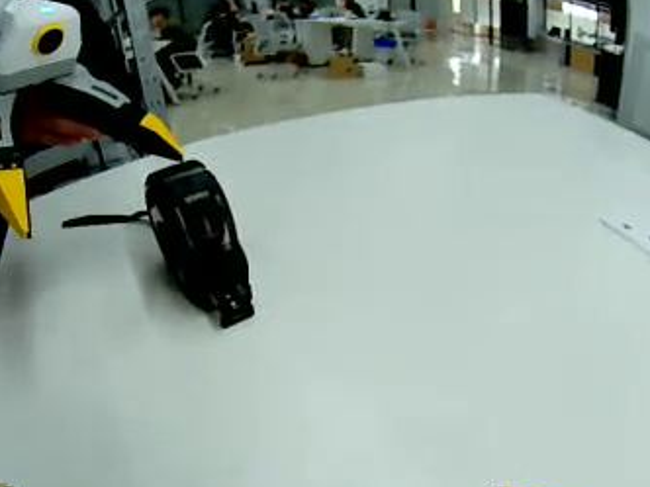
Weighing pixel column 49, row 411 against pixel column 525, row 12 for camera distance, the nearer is pixel column 49, row 411.
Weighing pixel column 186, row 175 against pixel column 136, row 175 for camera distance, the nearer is pixel column 186, row 175.
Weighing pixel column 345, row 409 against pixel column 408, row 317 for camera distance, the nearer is pixel column 345, row 409.
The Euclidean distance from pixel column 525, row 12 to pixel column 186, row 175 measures 247.9 inches.
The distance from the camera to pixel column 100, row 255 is 13.6 inches.
